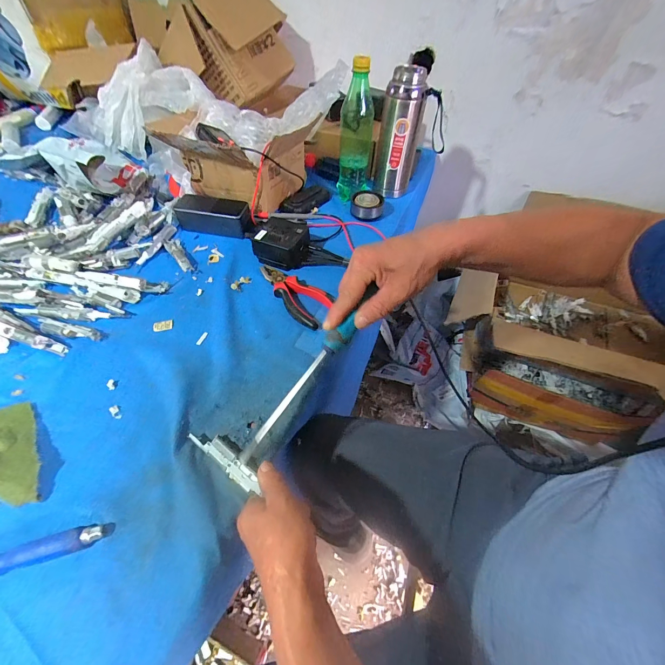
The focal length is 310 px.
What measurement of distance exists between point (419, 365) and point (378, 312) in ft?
2.839

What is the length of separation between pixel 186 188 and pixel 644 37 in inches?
36.99

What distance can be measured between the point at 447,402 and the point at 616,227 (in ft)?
2.517

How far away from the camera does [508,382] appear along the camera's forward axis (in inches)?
34.42

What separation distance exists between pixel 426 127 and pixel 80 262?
858 millimetres

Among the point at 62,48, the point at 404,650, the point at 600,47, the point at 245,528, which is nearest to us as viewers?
the point at 245,528

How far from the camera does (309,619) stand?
21.7 centimetres

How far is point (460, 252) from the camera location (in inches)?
12.11

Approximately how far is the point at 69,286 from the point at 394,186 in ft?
2.073

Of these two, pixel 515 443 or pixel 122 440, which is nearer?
pixel 122 440

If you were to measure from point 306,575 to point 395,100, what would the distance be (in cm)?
70.8

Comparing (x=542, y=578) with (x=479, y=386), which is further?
(x=479, y=386)

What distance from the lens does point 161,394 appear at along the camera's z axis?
0.393 m

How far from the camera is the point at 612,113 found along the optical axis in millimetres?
697

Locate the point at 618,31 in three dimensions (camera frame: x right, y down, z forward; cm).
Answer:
(55.8, -58.7, 60.8)

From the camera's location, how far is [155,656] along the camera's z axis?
25.1 cm

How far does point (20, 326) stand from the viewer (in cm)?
42.7

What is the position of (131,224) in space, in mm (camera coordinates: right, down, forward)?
(-356, -191, 553)

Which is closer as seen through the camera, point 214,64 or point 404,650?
point 404,650

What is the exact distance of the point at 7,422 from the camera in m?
0.354

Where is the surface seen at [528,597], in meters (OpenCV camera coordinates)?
(0.182, 0.247, 0.290)

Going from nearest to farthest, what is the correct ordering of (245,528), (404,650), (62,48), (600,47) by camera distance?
(245,528)
(404,650)
(600,47)
(62,48)

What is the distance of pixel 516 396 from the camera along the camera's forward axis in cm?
89.6
